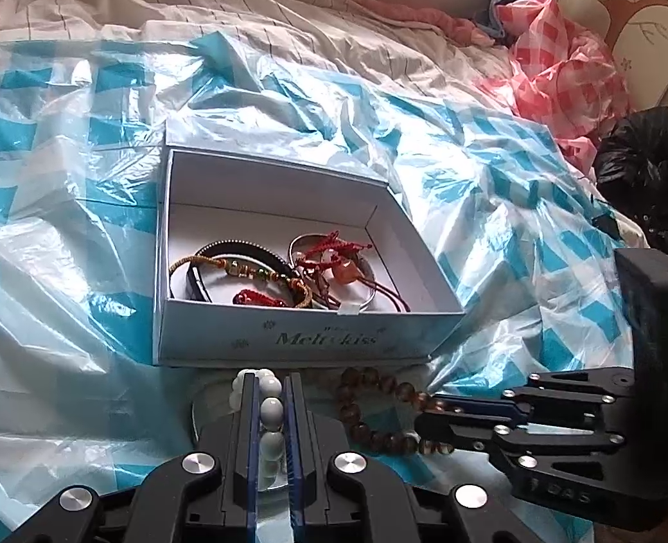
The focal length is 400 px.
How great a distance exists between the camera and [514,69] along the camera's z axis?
0.994 m

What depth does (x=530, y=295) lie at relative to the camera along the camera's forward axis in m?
0.334

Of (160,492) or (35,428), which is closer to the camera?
(160,492)

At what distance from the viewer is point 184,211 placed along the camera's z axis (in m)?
0.272

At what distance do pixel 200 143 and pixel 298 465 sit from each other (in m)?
0.325

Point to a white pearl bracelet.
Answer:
[271,414]

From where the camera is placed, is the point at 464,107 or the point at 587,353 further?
the point at 464,107

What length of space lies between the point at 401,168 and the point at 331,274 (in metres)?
0.214

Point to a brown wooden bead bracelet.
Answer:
[370, 414]

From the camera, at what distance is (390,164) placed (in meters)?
0.424

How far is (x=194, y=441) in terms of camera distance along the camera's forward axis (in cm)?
16.4

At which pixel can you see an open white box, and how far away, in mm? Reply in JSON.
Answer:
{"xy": [300, 340], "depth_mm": 202}

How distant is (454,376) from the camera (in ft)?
0.876

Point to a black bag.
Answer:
(654, 169)

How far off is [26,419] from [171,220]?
0.173 m

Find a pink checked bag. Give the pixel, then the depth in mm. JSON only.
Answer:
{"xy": [563, 67], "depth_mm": 920}

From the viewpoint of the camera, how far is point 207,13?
21.32 inches

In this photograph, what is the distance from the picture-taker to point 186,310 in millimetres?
163

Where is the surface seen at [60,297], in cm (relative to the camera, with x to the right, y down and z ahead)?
(-13.4, 1.2, 16.1)

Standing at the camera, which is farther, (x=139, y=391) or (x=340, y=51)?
(x=340, y=51)

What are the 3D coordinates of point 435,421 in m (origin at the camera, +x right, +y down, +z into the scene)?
(0.056, 0.078, 0.196)

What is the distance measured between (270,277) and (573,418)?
201mm
